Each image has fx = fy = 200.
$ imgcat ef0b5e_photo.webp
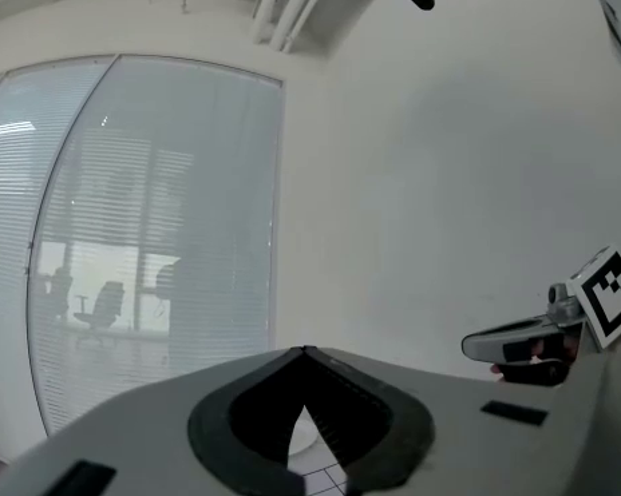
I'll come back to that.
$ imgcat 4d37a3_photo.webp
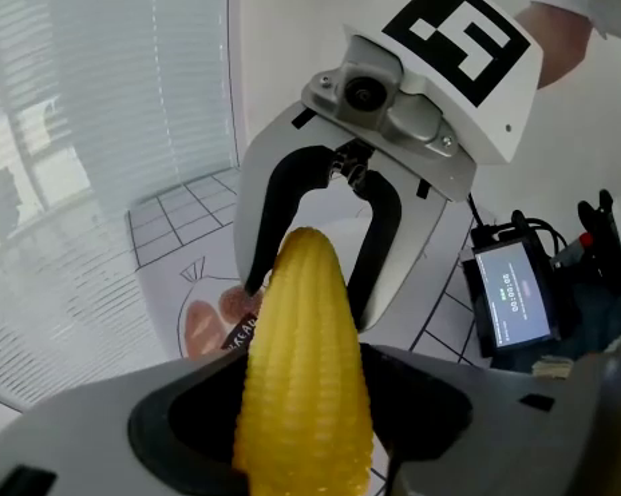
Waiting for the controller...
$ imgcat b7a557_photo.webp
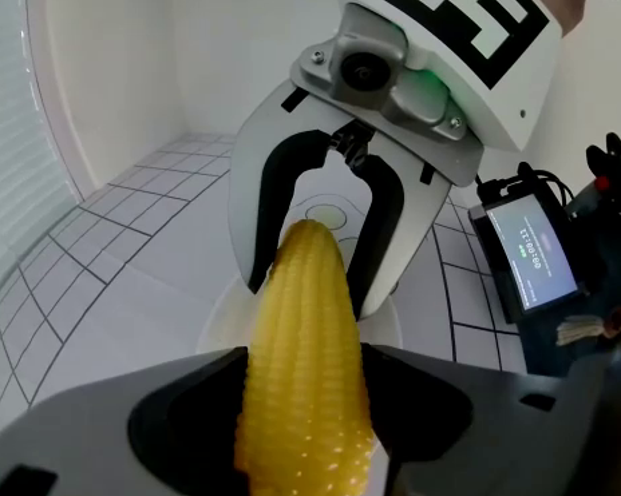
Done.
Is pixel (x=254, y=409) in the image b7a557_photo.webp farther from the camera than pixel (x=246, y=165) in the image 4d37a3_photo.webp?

no

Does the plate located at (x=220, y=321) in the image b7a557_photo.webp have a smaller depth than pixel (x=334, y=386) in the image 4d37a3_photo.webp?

no

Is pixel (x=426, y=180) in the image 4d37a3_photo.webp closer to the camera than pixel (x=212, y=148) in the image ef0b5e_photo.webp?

yes

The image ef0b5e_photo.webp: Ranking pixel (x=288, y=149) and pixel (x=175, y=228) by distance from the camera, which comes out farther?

pixel (x=288, y=149)

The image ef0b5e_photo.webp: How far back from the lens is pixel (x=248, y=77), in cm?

roughly 94.9 centimeters

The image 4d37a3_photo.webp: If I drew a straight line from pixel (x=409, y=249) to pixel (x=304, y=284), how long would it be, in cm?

roughly 5.7 centimeters

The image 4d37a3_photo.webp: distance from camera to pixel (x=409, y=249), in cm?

roughly 9.9 centimeters

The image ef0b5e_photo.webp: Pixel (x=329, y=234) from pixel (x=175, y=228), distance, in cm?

roughly 66.9 centimeters

